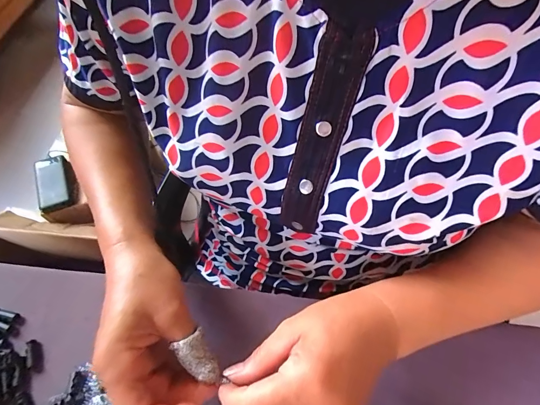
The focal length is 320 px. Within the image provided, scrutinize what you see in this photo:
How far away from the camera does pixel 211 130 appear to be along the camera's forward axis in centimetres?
22.9

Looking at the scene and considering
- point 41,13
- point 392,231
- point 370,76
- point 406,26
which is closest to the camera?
point 406,26

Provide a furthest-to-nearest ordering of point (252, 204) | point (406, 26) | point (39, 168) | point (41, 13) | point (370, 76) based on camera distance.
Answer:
point (41, 13), point (39, 168), point (252, 204), point (370, 76), point (406, 26)

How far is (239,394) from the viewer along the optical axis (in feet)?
0.654

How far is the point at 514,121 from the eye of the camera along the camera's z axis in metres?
0.172

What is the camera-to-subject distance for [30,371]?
11.27 inches

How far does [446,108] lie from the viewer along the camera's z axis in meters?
0.185

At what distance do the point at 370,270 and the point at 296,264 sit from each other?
0.073 meters

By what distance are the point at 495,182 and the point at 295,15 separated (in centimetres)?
15.5

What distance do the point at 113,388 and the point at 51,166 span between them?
2.661 ft

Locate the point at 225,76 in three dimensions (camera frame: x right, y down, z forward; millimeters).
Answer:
(-29, -83, 208)

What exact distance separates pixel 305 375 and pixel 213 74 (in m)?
0.198

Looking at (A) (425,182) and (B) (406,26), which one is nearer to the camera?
(B) (406,26)

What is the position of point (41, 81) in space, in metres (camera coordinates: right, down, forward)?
(-1.109, -0.586, 1.520)

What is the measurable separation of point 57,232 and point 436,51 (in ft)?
2.712

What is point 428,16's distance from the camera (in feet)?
0.524

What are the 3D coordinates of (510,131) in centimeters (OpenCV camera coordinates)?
(13.4, -3.9, 17.6)

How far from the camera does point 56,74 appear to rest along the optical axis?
5.278 ft

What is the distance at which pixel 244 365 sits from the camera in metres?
0.228

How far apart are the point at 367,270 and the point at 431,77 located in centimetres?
18.8

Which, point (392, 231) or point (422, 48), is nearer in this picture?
point (422, 48)

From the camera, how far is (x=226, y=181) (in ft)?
0.820
